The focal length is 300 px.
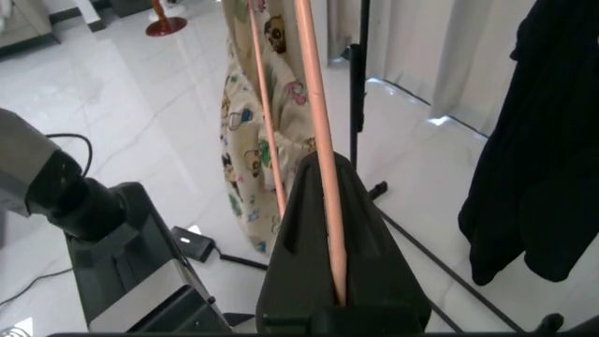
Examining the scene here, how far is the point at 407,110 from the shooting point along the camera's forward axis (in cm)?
171.0

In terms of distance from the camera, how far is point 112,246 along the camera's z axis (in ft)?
1.583

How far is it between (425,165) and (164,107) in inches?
65.38

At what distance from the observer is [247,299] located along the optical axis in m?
1.127

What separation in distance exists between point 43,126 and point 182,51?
3.797 ft

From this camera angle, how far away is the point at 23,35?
9.739ft

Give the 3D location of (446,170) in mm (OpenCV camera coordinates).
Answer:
(697, 4, 1408)

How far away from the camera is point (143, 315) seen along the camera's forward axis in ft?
1.348

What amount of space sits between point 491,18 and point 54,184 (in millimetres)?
1510

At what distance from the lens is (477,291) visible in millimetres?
1048

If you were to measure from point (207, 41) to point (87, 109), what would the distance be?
1.077 metres

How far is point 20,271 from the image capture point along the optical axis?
1.271 meters

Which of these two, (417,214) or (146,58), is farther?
(146,58)

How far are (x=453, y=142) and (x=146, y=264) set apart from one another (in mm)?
1488

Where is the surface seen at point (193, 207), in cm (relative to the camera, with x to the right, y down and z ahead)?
(-49.6, 17.7, 143.5)

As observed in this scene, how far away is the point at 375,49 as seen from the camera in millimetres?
1769

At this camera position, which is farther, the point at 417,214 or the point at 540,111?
the point at 417,214

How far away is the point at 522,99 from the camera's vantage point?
21.87 inches

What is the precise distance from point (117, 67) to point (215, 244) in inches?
80.35

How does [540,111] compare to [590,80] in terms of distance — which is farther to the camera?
[540,111]

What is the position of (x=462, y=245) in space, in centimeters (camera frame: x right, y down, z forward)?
(64.0, 29.3, 116.5)

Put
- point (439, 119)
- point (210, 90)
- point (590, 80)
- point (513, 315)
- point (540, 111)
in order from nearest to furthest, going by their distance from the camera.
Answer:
1. point (590, 80)
2. point (540, 111)
3. point (513, 315)
4. point (439, 119)
5. point (210, 90)

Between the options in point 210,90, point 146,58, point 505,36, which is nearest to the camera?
point 505,36
